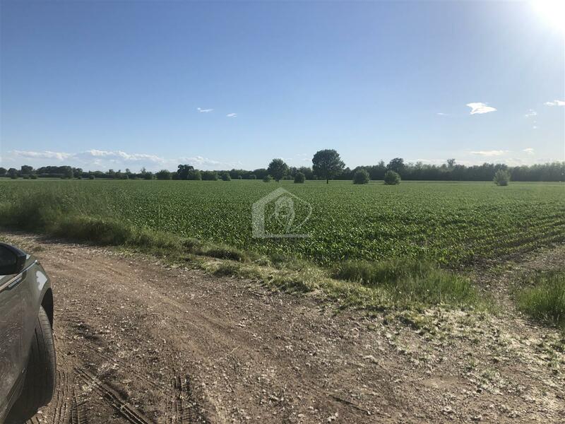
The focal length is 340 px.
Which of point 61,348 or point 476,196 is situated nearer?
point 61,348

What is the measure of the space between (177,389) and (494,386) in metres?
3.13

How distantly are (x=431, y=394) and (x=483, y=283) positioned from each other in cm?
714

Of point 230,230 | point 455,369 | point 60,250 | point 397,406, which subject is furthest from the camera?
point 230,230

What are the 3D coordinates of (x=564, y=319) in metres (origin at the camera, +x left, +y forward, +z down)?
(-4.58, 5.48, 1.75)

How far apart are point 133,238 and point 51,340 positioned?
794 centimetres

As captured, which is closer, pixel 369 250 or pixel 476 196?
pixel 369 250

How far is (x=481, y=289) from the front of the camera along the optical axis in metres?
8.63

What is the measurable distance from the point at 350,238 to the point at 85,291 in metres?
9.01

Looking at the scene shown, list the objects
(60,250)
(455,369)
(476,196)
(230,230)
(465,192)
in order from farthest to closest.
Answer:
(465,192)
(476,196)
(230,230)
(60,250)
(455,369)

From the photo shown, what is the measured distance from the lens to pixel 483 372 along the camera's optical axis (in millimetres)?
3637

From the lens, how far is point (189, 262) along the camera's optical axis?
8320mm

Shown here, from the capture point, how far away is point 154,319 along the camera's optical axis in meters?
4.80

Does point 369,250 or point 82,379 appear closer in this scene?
point 82,379

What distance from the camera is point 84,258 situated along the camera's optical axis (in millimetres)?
8711

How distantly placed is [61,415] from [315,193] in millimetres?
44463

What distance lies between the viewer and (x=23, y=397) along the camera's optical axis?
2725mm

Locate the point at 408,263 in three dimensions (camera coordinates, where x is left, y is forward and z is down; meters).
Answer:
(-3.30, 8.84, 1.36)

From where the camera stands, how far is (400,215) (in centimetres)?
2042

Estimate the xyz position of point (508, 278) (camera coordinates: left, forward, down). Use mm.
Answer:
(-6497, 9711, 1901)

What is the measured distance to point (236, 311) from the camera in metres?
5.27

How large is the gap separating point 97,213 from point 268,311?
10771 millimetres

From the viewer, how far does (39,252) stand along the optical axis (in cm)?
927
